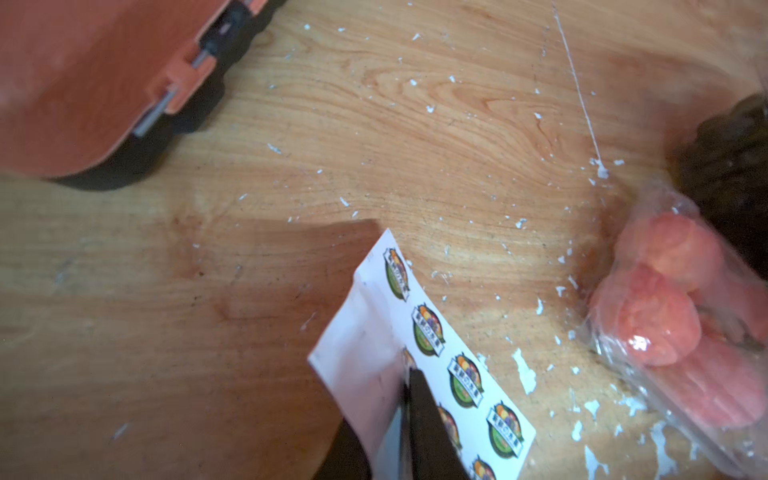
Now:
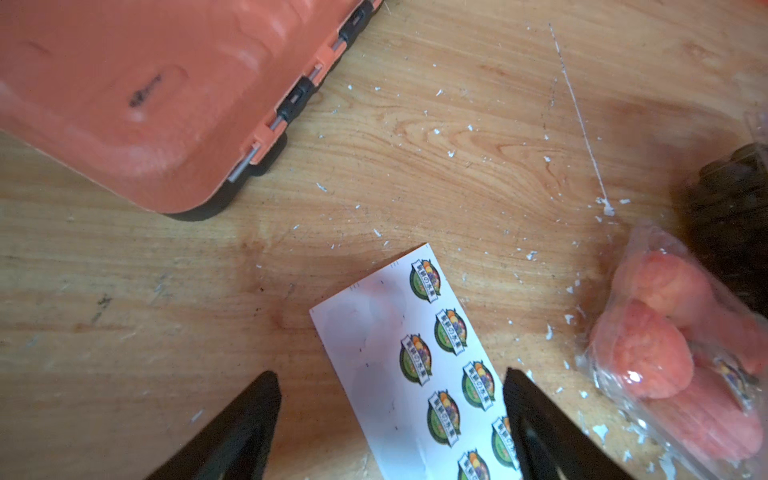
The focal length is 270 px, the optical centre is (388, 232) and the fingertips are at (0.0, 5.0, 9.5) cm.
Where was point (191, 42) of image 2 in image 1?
out of view
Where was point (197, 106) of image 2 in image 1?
[51, 14]
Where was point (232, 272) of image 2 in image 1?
[161, 254]
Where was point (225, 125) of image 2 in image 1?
[109, 49]
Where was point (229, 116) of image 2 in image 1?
[113, 37]
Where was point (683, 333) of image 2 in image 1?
[690, 297]
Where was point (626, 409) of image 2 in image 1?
[626, 378]
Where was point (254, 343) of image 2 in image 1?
[193, 339]
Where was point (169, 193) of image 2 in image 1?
[32, 147]
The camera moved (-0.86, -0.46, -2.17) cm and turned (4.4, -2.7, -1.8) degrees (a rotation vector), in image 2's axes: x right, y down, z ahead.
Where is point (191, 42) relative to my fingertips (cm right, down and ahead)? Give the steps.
In image 1: out of view, so can't triangulate
Depth by eye ~ 9.6 cm
Right of the camera ~ -7.1 cm
Down from the camera ~ -6.3 cm
Offset = (right, down, depth) - fingertips = (-7.1, -6.3, 9.6) - (0.0, 5.0, 9.5) = (-7.1, -11.3, 0.1) cm
Between the fingers? no
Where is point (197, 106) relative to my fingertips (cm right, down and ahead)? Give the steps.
In image 1: (51, 14)
Lens distortion: small
Without the rotation = (51, 14) rotated by (-4.4, 2.7, 1.8) degrees = (104, 47)
Shift in x = 104 - 197 = -93 px
Pixels from centre = 104 - 388 = -284 px
Depth = (focal length * move right - pixels from centre * move ahead) / shift = (270 * (-0.86) - (-284) * (-2.17)) / (-93) = (-232.2 - 616.28) / (-93) = -848.48 / (-93) = 9.1 cm
Right of the camera ~ -6.5 cm
Down from the camera ~ -4.0 cm
Offset = (right, down, depth) - fingertips = (-6.5, -4.0, 9.1) - (0.0, 5.0, 9.5) = (-6.5, -9.0, -0.4) cm
Between the fingers? no
